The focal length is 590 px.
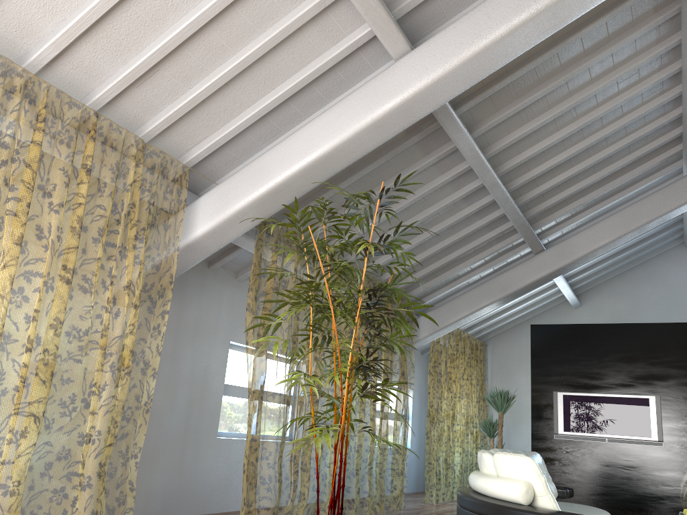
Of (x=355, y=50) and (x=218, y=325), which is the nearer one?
(x=355, y=50)

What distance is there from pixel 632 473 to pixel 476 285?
3.12 m

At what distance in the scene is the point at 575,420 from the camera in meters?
8.17

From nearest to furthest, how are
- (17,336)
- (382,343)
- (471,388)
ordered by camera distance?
(382,343) → (17,336) → (471,388)

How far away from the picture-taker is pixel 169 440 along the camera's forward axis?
5150mm

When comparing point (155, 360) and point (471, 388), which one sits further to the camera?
point (471, 388)

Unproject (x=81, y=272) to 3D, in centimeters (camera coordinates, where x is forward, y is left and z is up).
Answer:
(890, 392, -23)

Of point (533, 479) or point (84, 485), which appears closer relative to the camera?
point (533, 479)

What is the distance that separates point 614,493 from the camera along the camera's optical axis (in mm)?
7743

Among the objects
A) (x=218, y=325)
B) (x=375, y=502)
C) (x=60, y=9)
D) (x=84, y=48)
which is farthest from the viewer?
(x=375, y=502)

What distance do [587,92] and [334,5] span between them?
8.98ft

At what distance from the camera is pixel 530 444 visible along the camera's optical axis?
997 centimetres

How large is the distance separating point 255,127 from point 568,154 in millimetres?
3421

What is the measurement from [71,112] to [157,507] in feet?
21.6

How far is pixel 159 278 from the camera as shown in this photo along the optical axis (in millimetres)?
8809

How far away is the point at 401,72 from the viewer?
151 inches

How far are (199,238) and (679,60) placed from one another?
15.0 ft

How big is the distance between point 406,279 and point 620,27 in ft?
12.4

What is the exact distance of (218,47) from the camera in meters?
3.70

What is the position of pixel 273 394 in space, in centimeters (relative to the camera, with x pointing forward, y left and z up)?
(877, 103, -202)

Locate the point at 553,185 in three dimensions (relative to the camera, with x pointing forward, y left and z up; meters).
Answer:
(6.56, -2.32, 0.79)

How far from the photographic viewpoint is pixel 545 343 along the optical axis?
343 inches

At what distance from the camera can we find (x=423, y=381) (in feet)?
34.0
